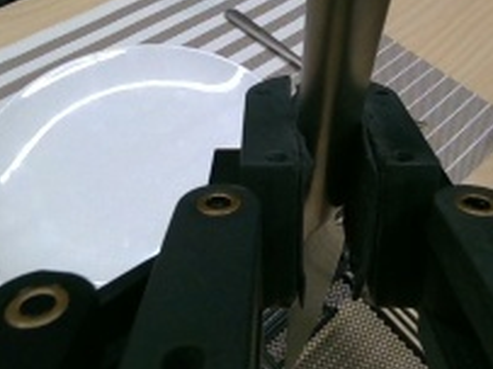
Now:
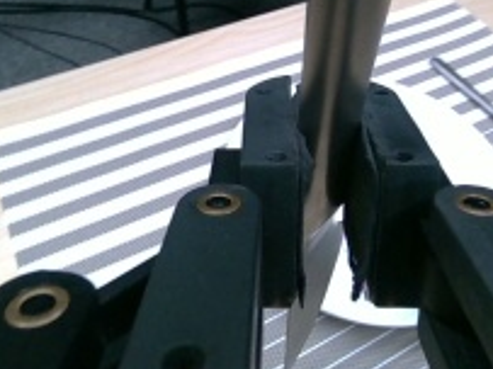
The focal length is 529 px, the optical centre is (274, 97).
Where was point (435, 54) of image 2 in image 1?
[231, 6]
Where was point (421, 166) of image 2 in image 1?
on the gripper
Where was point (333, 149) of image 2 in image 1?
on the gripper
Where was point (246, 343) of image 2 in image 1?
on the gripper
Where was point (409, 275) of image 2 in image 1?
on the gripper
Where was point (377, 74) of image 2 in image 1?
[165, 38]
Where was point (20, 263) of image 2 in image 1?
out of view
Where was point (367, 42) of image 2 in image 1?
on the gripper
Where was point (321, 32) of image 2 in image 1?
on the gripper
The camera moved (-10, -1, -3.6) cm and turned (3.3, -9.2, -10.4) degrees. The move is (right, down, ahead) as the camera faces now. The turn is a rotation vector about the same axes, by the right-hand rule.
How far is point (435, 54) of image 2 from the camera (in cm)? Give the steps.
In image 1: (231, 6)
Lens distortion: small
With the camera's turn undone = (231, 6) rotated by (-3.3, 9.2, 10.4) degrees = (330, 38)
Shift in x = 330 - 435 = -105 px
Pixels from centre = 330 - 274 = 56 px
Depth = (focal length * move right - pixels from centre * move ahead) / shift = (529 * (-10) - 56 * (-3.6)) / (-105) = (-5290 - (-201.6)) / (-105) = -5088.4 / (-105) = 48.5 cm
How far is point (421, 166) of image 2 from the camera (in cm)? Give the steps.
In image 1: it moves with the camera, so can't triangulate
Depth: about 7.8 cm
